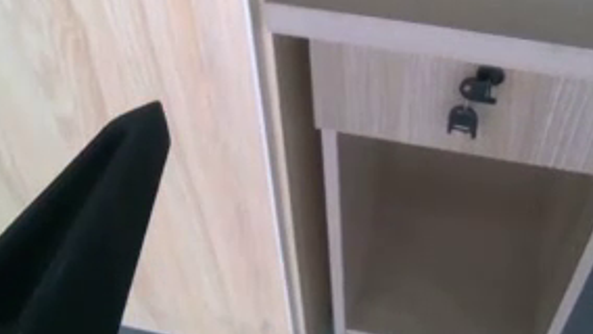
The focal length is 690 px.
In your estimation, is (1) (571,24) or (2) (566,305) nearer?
(1) (571,24)

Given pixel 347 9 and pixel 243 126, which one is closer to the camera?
pixel 347 9

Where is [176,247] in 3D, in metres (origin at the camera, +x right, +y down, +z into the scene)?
(-0.142, 0.100, 0.863)

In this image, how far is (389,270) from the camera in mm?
1026

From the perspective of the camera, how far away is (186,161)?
2.315ft

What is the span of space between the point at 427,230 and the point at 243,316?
1.025 feet

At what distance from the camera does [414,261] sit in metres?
1.029

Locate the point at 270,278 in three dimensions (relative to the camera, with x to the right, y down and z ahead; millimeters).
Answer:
(-28, 138, 849)

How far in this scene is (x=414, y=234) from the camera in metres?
1.059

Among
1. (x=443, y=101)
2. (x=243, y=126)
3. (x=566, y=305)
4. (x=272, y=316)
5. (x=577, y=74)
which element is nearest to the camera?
(x=577, y=74)

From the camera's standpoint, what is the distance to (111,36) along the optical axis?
59.7 cm

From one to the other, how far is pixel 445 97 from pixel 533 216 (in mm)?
601

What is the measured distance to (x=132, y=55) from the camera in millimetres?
608

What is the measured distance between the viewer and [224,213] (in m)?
0.763

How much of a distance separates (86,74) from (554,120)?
41.7 centimetres

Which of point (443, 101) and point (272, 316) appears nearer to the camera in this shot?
point (443, 101)

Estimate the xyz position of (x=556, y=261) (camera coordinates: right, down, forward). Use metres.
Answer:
(0.326, 0.120, 0.827)

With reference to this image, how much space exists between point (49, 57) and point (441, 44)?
368 millimetres

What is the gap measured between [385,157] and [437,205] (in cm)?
12.9

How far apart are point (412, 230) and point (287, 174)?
435 millimetres

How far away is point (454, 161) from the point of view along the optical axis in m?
1.132

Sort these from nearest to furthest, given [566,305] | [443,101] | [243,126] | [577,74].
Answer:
[577,74], [443,101], [243,126], [566,305]

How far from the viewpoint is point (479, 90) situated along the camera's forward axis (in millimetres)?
501
